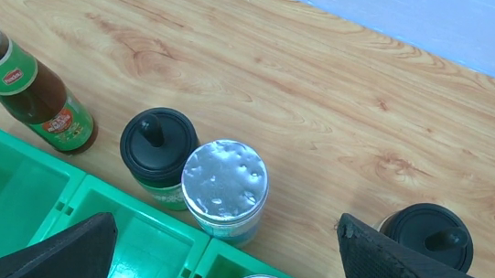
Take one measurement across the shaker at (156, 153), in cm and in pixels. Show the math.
Actual size ≈ 7.2 cm
Opposite edges: (149, 193), (165, 107)
Apparent size = √((165 − 149)² + (193 − 107)²) = 87 px
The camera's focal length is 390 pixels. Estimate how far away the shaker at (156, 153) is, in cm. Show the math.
Distance from the camera = focal length × actual size ÷ apparent size = 390 × 7.2 ÷ 87 = 32.3 cm
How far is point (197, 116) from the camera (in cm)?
43.8
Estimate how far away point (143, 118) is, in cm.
27.5
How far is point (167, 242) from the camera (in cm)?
39.4
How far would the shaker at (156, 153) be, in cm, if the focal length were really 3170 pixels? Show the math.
Distance from the camera = focal length × actual size ÷ apparent size = 3170 × 7.2 ÷ 87 = 262.3 cm
